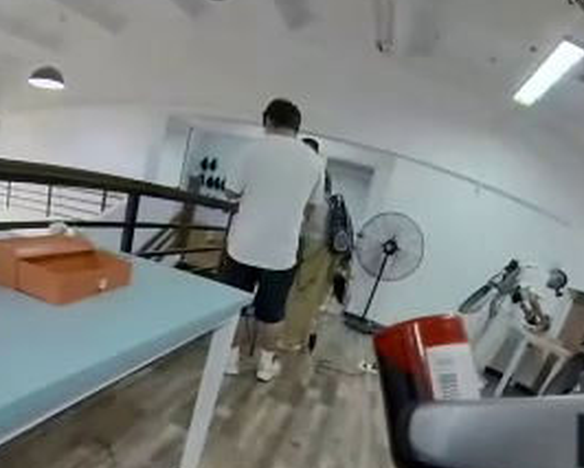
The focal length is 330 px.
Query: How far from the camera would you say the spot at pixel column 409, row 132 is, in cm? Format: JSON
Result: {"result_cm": 426.8}
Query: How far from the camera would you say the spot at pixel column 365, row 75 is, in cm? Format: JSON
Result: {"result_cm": 432.4}
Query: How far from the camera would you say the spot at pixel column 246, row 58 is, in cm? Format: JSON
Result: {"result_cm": 454.1}
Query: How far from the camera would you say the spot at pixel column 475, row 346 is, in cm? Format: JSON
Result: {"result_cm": 356.9}
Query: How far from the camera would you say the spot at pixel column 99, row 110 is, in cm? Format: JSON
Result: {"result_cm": 481.6}
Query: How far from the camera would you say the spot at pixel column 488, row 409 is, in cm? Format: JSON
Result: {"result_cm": 10.7}
